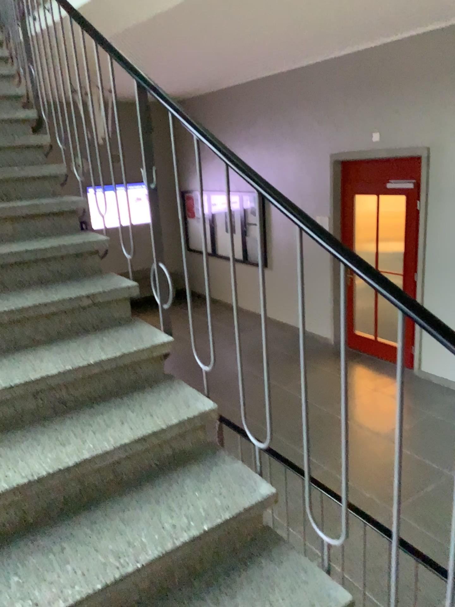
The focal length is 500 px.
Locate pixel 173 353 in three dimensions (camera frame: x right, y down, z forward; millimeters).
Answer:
(-211, 223, 1989)

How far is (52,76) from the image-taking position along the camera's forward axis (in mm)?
2729

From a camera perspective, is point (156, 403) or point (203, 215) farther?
point (156, 403)

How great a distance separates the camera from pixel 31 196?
8.34 ft

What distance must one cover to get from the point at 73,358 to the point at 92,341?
0.56ft

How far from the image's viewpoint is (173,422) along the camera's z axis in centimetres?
161

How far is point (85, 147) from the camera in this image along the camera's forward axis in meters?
2.35

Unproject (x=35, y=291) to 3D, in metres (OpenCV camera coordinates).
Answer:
(-0.78, -0.02, 2.07)

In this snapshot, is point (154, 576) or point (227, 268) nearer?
point (154, 576)

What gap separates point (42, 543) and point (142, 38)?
386 centimetres

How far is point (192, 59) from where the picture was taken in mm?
4793

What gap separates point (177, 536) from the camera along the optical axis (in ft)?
4.42

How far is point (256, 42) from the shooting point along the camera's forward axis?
15.1ft

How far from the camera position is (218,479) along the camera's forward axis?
156 centimetres

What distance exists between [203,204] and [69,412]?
32.9 inches

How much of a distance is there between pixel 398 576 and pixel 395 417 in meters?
2.19

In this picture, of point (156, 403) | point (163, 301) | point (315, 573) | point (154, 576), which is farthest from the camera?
point (163, 301)

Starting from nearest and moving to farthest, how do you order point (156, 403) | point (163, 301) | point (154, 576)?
point (154, 576) < point (156, 403) < point (163, 301)

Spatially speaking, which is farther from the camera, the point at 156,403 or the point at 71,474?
the point at 156,403

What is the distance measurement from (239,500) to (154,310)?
92cm

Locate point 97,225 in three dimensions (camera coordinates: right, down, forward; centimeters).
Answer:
(-54, -30, 208)

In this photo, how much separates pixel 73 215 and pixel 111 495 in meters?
1.41

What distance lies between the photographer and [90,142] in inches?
91.9
